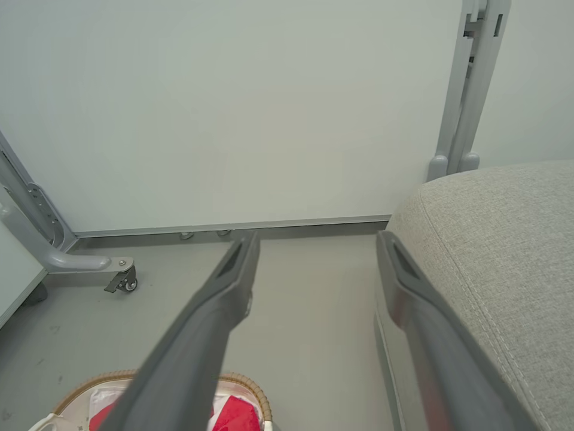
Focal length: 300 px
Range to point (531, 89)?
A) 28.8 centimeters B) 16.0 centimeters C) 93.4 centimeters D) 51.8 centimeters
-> D
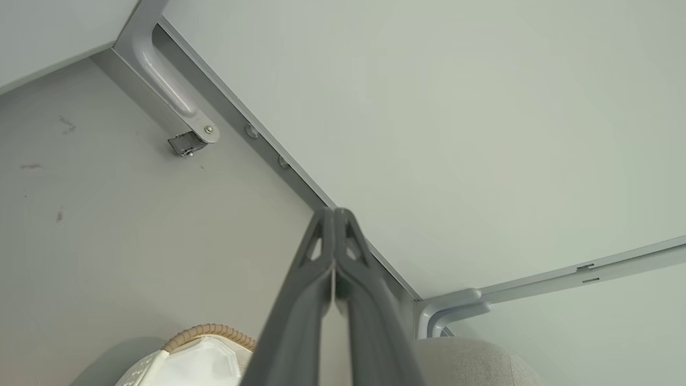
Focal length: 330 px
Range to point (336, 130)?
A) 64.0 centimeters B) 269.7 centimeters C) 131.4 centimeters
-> A
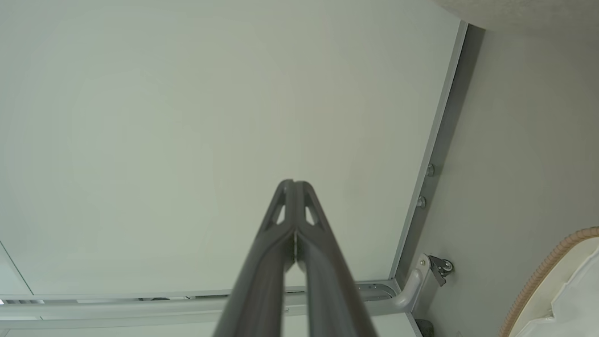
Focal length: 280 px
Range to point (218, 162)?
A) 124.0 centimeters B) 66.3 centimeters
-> B
